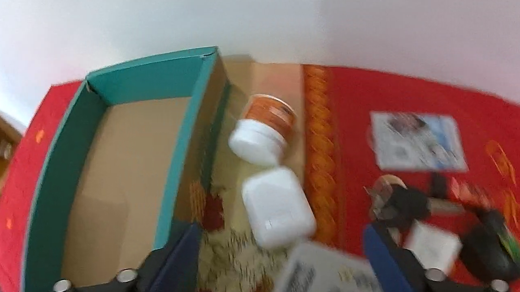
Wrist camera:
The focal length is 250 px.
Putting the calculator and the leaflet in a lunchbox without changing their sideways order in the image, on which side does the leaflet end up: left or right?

right

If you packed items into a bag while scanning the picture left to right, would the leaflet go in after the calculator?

yes

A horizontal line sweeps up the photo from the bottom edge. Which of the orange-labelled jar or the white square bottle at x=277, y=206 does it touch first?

the white square bottle

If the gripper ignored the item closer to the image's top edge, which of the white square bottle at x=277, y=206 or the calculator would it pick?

the calculator

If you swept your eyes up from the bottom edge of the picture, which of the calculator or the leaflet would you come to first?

the calculator

